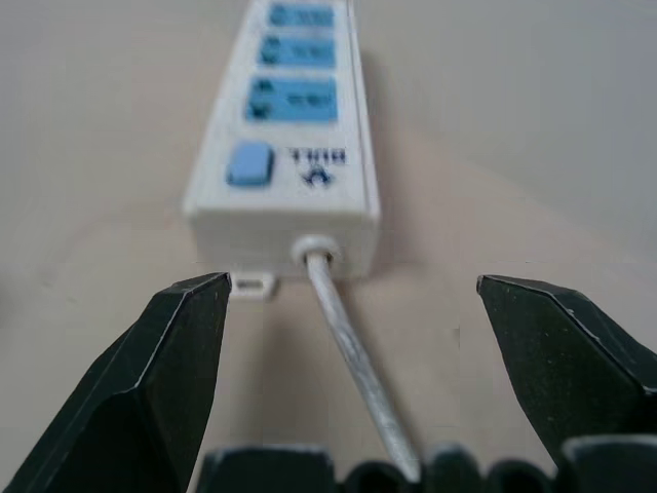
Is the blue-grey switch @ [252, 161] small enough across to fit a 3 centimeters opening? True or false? True.
